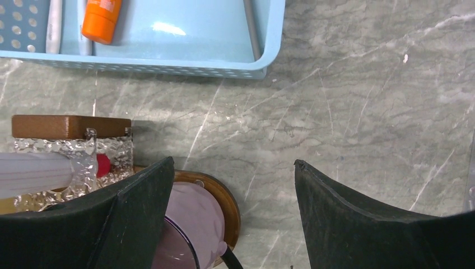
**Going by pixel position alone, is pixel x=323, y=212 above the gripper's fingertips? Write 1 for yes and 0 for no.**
0.

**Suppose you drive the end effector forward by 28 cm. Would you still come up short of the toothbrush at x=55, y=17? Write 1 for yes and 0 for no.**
0

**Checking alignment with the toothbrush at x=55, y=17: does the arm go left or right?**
Left.

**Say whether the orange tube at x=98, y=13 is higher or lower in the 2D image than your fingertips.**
Higher.

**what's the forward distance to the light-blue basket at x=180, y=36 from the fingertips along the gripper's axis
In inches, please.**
About 6.8 in.

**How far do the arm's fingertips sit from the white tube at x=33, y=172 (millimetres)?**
About 144 mm.

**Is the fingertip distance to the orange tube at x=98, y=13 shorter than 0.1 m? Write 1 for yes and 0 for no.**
0

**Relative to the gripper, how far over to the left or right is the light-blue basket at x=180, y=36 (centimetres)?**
Left by 6.3 cm.

